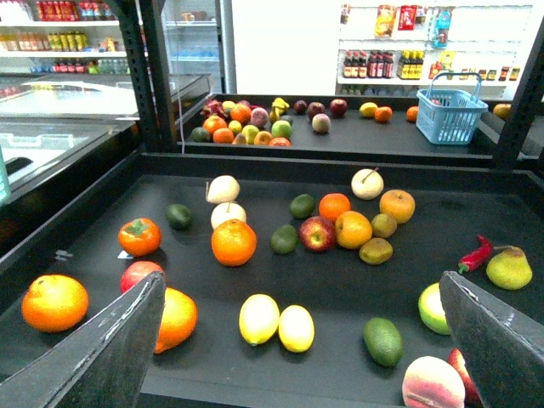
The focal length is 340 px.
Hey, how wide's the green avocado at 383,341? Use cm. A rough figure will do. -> 6
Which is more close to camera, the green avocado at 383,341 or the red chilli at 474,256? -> green avocado
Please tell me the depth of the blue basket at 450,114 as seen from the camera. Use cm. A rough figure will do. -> 128
